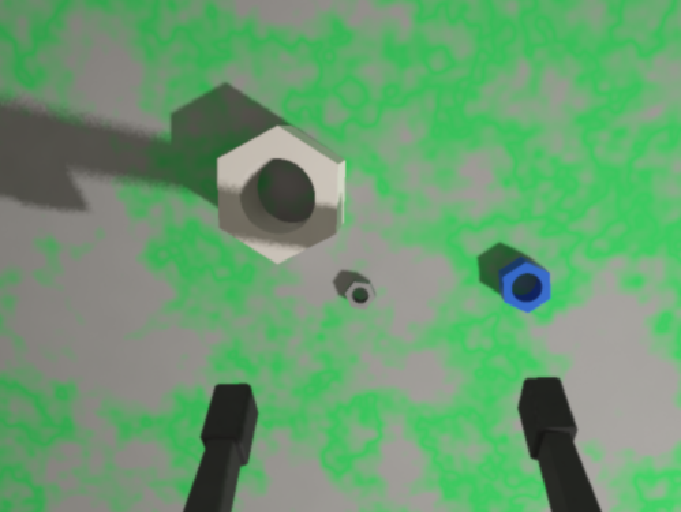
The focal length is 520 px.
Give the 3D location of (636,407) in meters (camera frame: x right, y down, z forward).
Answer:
(0.112, 0.057, 0.191)

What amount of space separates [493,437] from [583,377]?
0.042 meters

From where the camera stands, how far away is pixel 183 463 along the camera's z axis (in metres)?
0.220

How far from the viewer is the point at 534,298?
0.585ft

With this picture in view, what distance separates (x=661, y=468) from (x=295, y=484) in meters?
0.144

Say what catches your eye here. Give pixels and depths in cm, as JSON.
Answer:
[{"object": "nut", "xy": [530, 296], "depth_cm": 18.1}]

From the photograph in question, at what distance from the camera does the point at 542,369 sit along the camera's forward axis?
19.2 centimetres

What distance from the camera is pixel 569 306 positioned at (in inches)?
7.27

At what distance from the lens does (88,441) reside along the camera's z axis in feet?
0.731

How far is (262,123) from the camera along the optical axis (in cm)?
18.2

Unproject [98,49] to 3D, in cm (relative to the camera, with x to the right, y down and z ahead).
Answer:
(-8.3, -7.1, 18.2)

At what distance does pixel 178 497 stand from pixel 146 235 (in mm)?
111

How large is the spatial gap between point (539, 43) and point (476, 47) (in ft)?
0.067

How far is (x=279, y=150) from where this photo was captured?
0.163 meters

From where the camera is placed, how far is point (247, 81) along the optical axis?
0.587ft
